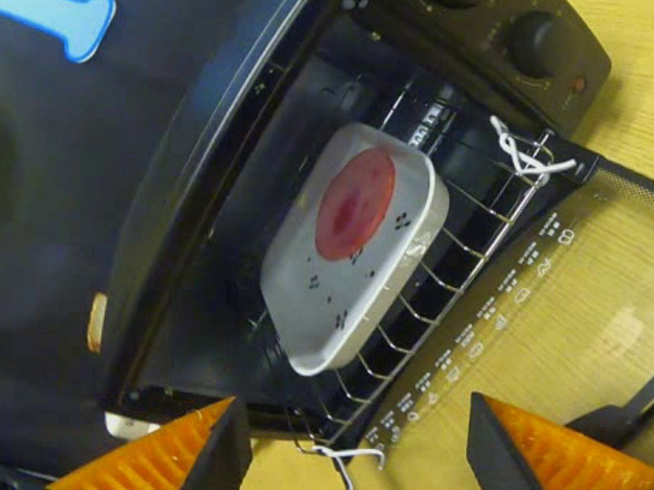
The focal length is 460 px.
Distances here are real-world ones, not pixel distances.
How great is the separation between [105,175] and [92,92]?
0.14 metres

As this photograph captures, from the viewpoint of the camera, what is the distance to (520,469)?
0.09 m

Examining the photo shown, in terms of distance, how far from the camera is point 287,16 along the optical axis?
0.514ft

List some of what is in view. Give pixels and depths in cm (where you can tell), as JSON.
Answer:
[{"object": "toaster oven", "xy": [239, 168], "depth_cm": 17.8}, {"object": "glass door", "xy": [606, 295]}, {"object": "wire rack", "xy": [437, 295]}, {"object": "white tray", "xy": [352, 254], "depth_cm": 24.9}]

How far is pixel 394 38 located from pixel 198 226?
0.397 ft

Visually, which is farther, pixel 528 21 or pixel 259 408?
pixel 259 408

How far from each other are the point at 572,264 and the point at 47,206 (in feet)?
2.23

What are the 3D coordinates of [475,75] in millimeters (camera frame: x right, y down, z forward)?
(67, -89, 190)

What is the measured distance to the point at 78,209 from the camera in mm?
624

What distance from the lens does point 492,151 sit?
23.8cm

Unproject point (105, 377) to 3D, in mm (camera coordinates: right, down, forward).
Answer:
(-110, 75, 202)

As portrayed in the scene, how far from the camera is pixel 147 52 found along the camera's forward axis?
55.4cm

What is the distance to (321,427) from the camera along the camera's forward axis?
271mm

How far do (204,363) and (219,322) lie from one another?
0.197ft

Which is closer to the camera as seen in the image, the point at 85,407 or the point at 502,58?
the point at 502,58

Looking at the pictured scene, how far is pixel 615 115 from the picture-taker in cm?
22.5

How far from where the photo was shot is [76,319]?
68.8 centimetres

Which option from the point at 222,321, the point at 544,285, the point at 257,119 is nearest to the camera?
the point at 257,119
